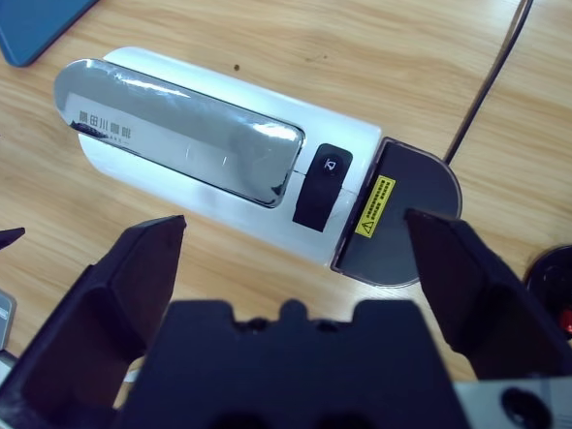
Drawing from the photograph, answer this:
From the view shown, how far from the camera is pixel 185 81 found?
190 mm

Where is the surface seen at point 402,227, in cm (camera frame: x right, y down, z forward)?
(8.4, 0.9, 20.4)

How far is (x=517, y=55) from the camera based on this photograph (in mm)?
344

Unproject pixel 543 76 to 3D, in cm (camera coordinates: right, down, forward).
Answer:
(30.6, -16.4, 33.8)

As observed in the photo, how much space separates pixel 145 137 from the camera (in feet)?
0.604

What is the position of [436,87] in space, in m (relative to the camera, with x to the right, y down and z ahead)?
(0.186, -0.156, 0.360)

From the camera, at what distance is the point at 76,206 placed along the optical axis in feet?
1.481

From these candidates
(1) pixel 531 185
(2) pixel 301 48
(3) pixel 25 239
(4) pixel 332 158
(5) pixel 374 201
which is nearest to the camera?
(4) pixel 332 158

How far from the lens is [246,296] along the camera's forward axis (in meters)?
0.398

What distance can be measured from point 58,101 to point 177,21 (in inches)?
12.08

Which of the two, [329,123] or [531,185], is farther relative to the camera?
[531,185]

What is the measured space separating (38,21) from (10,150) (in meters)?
0.212

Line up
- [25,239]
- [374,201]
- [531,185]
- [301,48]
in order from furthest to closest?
[25,239], [301,48], [531,185], [374,201]

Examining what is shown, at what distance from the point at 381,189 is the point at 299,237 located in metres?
0.077

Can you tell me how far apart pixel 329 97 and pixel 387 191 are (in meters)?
0.225

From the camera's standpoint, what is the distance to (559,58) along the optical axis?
1.097 feet

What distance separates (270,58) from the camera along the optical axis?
40.1 cm

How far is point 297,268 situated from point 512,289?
0.324 metres

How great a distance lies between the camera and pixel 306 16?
39.4 centimetres

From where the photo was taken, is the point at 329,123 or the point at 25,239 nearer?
the point at 329,123

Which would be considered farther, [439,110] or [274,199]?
[439,110]

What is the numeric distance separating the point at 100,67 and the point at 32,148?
398 mm

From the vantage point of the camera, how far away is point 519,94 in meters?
0.342
